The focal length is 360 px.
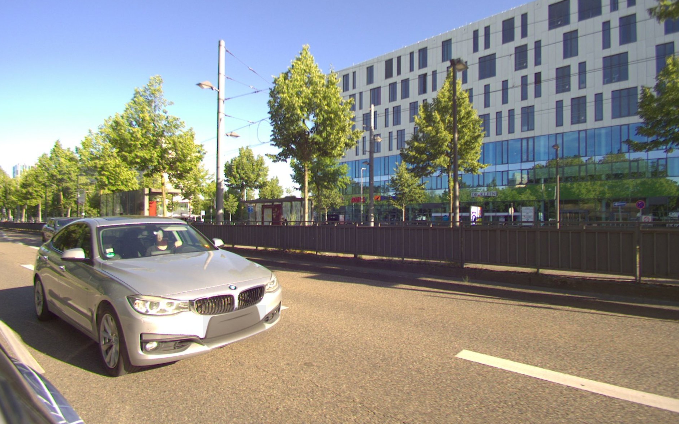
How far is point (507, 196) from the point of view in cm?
4177

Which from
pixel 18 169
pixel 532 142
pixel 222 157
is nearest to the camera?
pixel 222 157

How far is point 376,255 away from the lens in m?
8.94

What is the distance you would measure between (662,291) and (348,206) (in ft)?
169

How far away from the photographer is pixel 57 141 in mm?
30819

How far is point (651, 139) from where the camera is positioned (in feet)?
49.5

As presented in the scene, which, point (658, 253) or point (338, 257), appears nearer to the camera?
point (658, 253)

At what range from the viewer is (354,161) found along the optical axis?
56.0 m

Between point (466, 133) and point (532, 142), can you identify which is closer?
point (466, 133)

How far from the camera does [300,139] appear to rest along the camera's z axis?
503 inches

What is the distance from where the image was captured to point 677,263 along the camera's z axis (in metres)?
5.54

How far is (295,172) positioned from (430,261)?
61.7 feet

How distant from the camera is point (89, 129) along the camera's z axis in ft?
79.1

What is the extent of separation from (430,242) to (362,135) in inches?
197

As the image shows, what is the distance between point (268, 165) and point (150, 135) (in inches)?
674

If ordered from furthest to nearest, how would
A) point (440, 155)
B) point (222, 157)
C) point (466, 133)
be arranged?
point (440, 155) → point (466, 133) → point (222, 157)

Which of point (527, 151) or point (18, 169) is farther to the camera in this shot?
point (18, 169)

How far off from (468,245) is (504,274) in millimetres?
907

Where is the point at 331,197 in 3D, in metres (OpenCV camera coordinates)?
(-0.88, -1.68, 41.93)

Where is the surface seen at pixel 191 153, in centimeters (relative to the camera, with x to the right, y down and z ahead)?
(-730, -280, 1763)

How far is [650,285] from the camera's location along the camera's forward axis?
219 inches

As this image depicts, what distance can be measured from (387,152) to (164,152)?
38.7 metres

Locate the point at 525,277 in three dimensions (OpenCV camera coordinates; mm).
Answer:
(3405, 1171, 6652)
